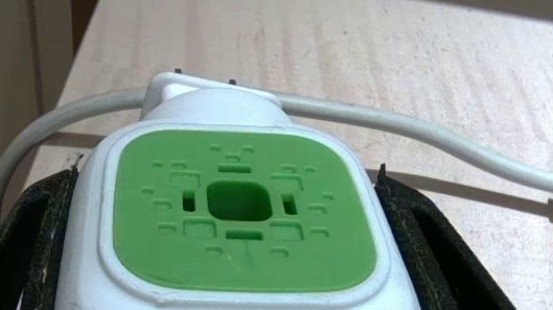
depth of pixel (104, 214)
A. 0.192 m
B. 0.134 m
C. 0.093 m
C.
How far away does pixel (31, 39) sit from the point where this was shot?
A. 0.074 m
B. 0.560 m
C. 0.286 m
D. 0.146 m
B.
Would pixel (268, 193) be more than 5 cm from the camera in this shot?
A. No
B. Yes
B.
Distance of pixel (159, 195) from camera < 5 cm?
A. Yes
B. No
B.
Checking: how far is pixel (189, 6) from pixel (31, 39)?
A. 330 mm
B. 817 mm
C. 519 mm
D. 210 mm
A.
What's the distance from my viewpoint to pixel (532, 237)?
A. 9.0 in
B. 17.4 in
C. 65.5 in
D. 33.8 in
A.
